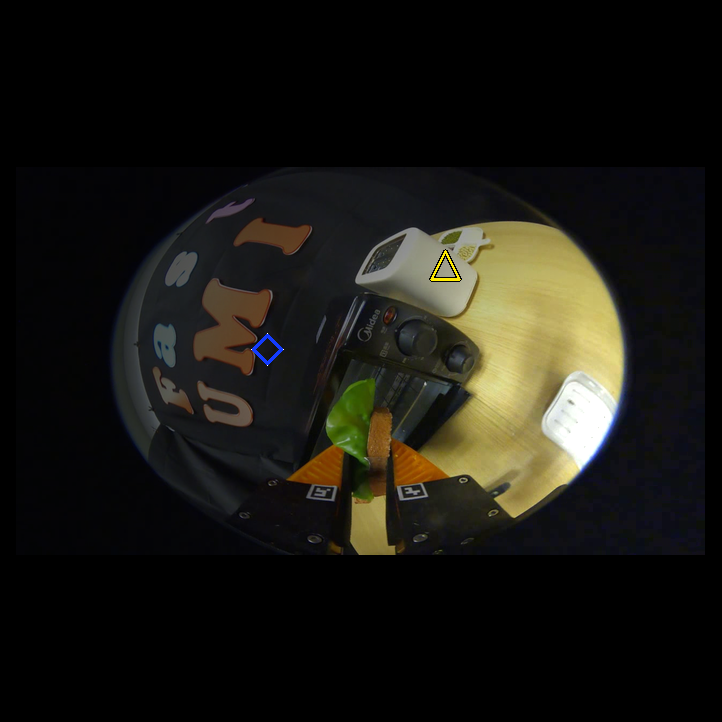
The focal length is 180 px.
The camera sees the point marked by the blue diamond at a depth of 0.54 metres.
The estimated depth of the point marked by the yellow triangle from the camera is 0.18 metres.
